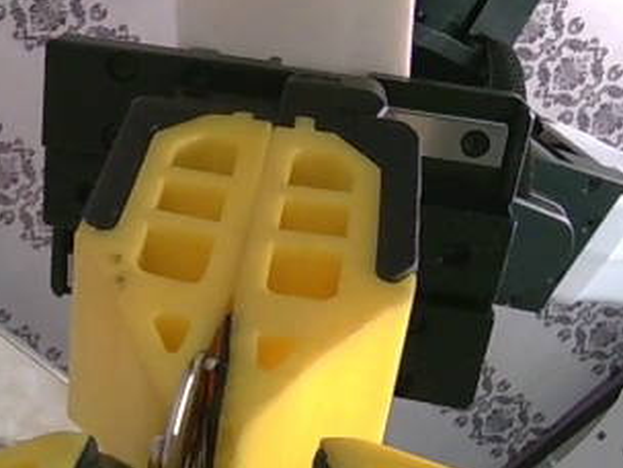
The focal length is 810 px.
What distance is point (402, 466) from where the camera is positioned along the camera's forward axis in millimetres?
85

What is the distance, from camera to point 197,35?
0.169 m

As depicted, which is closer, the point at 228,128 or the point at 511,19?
the point at 228,128

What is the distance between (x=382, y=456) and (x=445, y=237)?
95mm

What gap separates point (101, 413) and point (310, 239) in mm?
40

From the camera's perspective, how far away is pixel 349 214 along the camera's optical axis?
0.129 m

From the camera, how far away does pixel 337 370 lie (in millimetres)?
111

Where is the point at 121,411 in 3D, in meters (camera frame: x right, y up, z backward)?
(-0.027, -0.025, -0.112)

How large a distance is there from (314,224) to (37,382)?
1.795 feet

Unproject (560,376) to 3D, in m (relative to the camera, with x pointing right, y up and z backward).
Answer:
(0.242, -0.139, -0.846)

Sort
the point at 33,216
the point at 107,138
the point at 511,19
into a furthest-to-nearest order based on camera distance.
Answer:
the point at 33,216 > the point at 511,19 > the point at 107,138

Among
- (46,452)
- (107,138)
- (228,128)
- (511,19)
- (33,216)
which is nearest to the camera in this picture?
(46,452)

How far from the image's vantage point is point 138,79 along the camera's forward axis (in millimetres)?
161

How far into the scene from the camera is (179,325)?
111mm

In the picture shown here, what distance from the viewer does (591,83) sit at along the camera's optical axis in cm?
73.3

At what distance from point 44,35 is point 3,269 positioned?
0.705 ft

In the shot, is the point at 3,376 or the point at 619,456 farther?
the point at 3,376

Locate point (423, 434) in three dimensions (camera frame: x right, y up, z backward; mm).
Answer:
(108, -198, -843)

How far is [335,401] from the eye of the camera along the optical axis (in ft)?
0.370

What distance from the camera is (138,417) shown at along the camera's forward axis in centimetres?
10.8

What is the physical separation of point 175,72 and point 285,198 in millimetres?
47

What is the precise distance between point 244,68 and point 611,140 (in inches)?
26.03

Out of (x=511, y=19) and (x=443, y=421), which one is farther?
(x=443, y=421)
